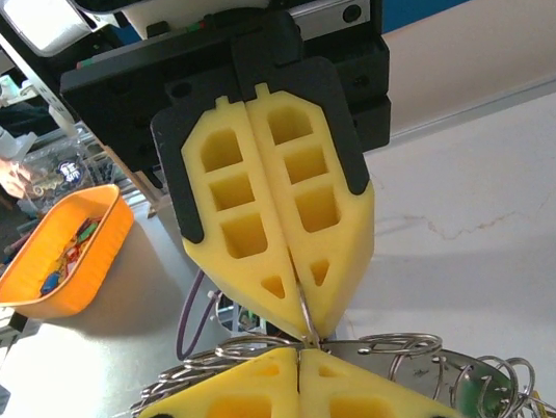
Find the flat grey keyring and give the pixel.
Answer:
(427,362)

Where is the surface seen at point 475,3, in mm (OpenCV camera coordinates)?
(287, -299, 587)

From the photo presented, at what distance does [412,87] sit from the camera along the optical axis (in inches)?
26.54

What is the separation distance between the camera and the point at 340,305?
103 millimetres

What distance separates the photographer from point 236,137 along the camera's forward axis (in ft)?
0.351

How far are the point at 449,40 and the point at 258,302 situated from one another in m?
0.652

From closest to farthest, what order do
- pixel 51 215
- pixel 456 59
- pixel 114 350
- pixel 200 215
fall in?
pixel 200 215
pixel 114 350
pixel 456 59
pixel 51 215

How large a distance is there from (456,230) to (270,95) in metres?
0.429

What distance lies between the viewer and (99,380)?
1.725 feet

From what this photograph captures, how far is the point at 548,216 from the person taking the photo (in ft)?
1.448

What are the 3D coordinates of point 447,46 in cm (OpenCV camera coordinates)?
(26.3, -25.2, 62.8)

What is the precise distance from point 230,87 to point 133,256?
2.040 ft

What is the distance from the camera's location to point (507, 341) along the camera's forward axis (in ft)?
1.208

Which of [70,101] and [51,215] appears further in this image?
[51,215]

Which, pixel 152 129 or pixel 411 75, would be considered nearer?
pixel 152 129

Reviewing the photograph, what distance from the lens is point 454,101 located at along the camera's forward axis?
694 millimetres

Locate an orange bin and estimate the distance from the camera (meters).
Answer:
[63,246], 0.754 meters

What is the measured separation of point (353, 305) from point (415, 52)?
1.355 feet

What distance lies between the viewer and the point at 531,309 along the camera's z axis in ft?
1.247
